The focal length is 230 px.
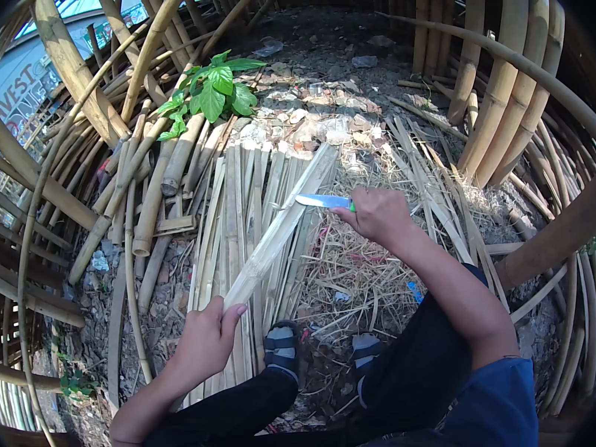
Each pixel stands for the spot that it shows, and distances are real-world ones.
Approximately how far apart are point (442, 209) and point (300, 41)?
1896mm

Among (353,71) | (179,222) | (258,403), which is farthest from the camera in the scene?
(353,71)

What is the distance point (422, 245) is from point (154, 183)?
0.896 metres

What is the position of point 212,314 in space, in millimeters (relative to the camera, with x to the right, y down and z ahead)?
(-106, 114, 256)

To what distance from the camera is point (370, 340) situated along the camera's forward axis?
1.846 feet

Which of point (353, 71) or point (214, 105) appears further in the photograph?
point (353, 71)

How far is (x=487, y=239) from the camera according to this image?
63.3cm

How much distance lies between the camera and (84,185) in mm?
970

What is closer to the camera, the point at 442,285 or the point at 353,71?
the point at 442,285

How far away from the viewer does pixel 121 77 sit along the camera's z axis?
99.3cm

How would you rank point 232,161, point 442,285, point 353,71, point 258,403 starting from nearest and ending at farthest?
1. point 442,285
2. point 258,403
3. point 232,161
4. point 353,71

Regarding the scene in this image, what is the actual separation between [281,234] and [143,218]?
0.640 m

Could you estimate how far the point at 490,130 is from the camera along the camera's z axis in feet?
1.710

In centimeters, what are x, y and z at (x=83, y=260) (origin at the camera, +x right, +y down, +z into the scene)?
(-109.3, 18.2, 77.3)

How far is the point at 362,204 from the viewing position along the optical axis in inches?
12.64

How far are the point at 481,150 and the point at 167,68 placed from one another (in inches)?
84.95

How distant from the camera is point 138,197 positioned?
0.840 meters

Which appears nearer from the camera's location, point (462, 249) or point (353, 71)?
point (462, 249)

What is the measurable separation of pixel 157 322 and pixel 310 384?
0.588 metres

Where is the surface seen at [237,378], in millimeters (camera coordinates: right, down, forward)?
(-162, 424, 509)

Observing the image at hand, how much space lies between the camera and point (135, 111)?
3.979 feet

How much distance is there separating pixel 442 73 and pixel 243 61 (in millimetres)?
1288

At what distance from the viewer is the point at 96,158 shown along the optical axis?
1.003 m
